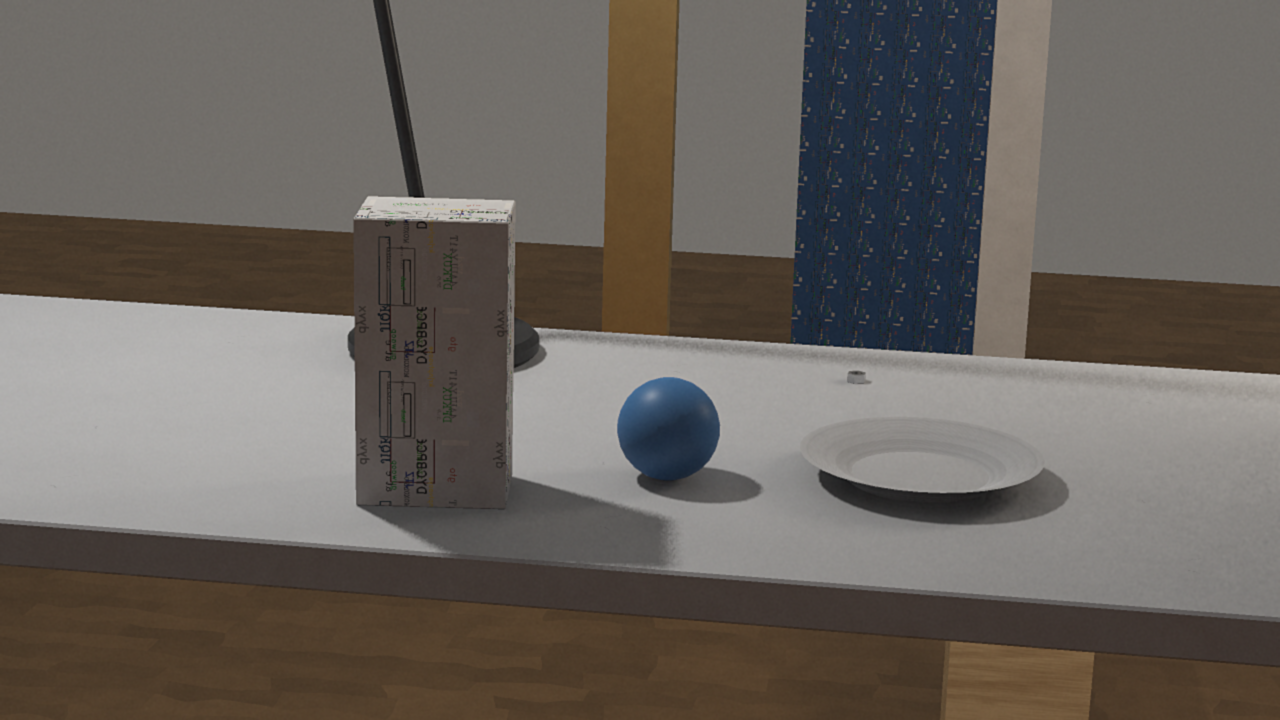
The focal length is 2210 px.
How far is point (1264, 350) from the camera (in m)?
5.282
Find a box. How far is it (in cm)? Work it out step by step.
Position in the image: (434, 352)
Endpoints: (434, 198), (434, 506)
Span in pixels = 506 − 198 = 308 px
Physical span ≈ 19.0 cm
Depth = focal length × physical span ÷ span in pixels = 2210 × 19.0 ÷ 308 = 136.3 cm
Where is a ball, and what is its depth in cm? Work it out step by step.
Position in the image: (668, 428)
Endpoints: (668, 377), (668, 480)
Span in pixels = 480 − 377 = 103 px
Physical span ≈ 6.6 cm
Depth = focal length × physical span ÷ span in pixels = 2210 × 6.6 ÷ 103 = 141.6 cm
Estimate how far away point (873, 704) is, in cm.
327.7
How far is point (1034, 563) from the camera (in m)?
1.307
